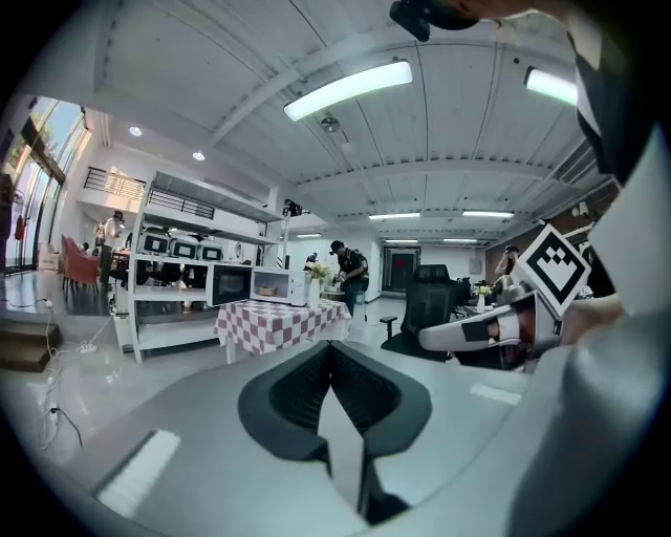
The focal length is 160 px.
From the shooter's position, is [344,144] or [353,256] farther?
[353,256]

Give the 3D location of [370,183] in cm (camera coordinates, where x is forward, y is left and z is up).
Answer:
(285.6, -76.2, 162.0)

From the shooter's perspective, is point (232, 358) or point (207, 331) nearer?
point (232, 358)

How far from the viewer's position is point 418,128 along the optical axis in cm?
148.6

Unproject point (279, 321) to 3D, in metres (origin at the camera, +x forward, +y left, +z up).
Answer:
(0.775, 0.273, -0.294)

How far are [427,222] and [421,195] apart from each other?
155.1cm

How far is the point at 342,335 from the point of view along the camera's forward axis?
1350mm

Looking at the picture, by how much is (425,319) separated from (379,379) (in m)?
1.61

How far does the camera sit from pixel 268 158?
94.15 inches

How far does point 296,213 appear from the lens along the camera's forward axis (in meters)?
5.56

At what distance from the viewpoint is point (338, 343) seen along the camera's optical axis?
0.328ft

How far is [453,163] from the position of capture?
1.84m

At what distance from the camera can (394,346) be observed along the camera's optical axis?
1183 millimetres

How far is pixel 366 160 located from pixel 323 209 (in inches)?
86.42

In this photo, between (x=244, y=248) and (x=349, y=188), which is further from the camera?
(x=244, y=248)

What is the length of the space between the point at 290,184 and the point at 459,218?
461.8 centimetres

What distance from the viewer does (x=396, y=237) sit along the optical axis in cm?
516.1
